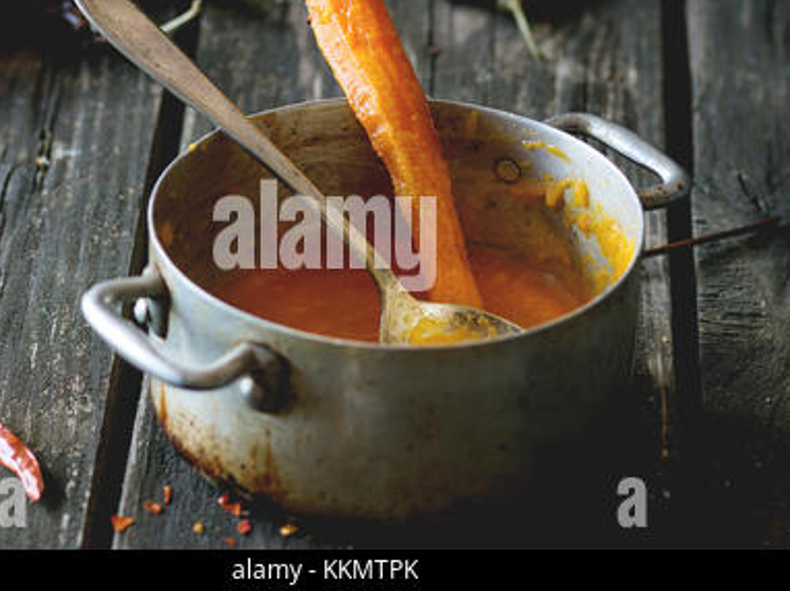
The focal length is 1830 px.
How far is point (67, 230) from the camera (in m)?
0.71
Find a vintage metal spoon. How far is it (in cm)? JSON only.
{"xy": [263, 149], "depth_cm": 59.3}
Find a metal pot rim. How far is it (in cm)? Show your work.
Position in the image: (367, 346)
Edge pixels: (152, 255), (644, 242)
Span in the image = sqrt((644 - 152)**2 + (255 - 242)**2) = 492 px
Real span ~ 14.8 cm
Distance = focal length * real span / span in the image = 1830 * 14.8 / 492 = 55.0 cm
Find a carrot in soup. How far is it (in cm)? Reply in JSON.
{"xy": [389, 106], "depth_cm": 61.4}
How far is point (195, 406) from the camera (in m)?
0.56
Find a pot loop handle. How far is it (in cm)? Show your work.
Position in the image: (174, 372)
Edge pixels: (83, 298), (284, 397)
Span in the image = sqrt((284 - 83)**2 + (397 - 298)**2) = 224 px
Real span ~ 6.4 cm
Distance = focal length * real span / span in the image = 1830 * 6.4 / 224 = 52.3 cm
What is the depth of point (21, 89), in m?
0.80
